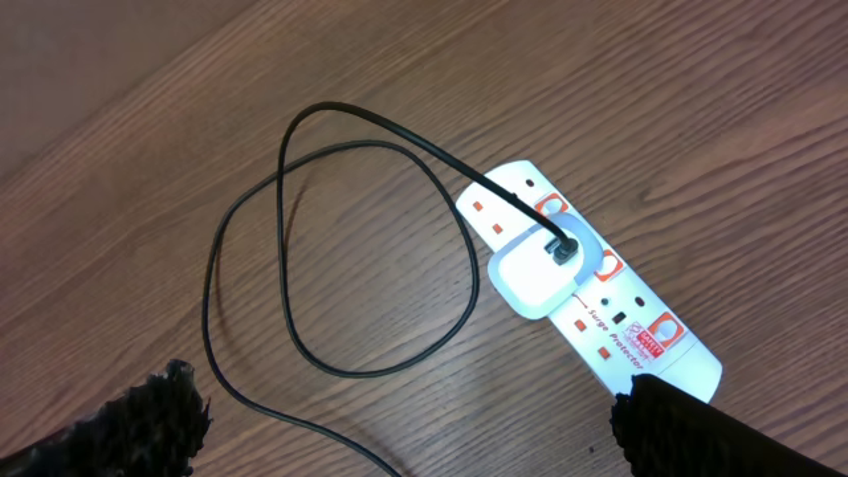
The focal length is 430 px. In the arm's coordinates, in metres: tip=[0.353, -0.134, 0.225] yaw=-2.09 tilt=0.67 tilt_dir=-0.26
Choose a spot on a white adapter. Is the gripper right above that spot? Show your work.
White adapter: at (530, 281)
Where the gripper would land: (484, 350)
Gap right in the picture ≈ 0.032 m
Gap up in the picture ≈ 0.044 m
Picture right, in the arm's axes = (cos(yaw), sin(yaw)) = (cos(-2.09), sin(-2.09)) = (-0.496, -0.868)
Picture up, in the arm's axes = (-sin(yaw), cos(yaw)) = (0.868, -0.496)
Move = gap right × picture right + gap up × picture up = 0.032 × (-0.496, -0.868) + 0.044 × (0.868, -0.496) = (0.022, -0.050) m
Target = tip + move = (0.353, -0.134) + (0.022, -0.050) = (0.375, -0.184) m
Length of the move = √(0.022² + (-0.050)²) = 0.055 m
Lined up (within 0.02 m)? 0.055 ≥ 0.02, so no
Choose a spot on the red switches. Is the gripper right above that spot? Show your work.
Red switches: at (610, 263)
Where the gripper would land: (484, 350)
Gap right in the picture ≈ 0.086 m
Gap up in the picture ≈ 0.059 m
Picture right, in the arm's axes = (cos(yaw), sin(yaw)) = (cos(-2.09), sin(-2.09)) = (-0.496, -0.868)
Picture up, in the arm's axes = (-sin(yaw), cos(yaw)) = (0.868, -0.496)
Move = gap right × picture right + gap up × picture up = 0.086 × (-0.496, -0.868) + 0.059 × (0.868, -0.496) = (0.009, -0.104) m
Target = tip + move = (0.353, -0.134) + (0.009, -0.104) = (0.362, -0.238) m
Length of the move = √(0.009² + (-0.104)²) = 0.104 m
Lined up (within 0.02 m)? 0.104 ≥ 0.02, so no
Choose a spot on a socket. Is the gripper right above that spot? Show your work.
Socket: at (623, 312)
Where the gripper would land: (484, 350)
Gap right in the picture ≈ 0.091 m
Gap up in the picture ≈ 0.027 m
Picture right, in the arm's axes = (cos(yaw), sin(yaw)) = (cos(-2.09), sin(-2.09)) = (-0.496, -0.868)
Picture up, in the arm's axes = (-sin(yaw), cos(yaw)) = (0.868, -0.496)
Move = gap right × picture right + gap up × picture up = 0.091 × (-0.496, -0.868) + 0.027 × (0.868, -0.496) = (-0.022, -0.092) m
Target = tip + move = (0.353, -0.134) + (-0.022, -0.092) = (0.331, -0.226) m
Length of the move = √((-0.022)² + (-0.092)²) = 0.095 m
Lined up (within 0.02 m)? 0.095 ≥ 0.02, so no
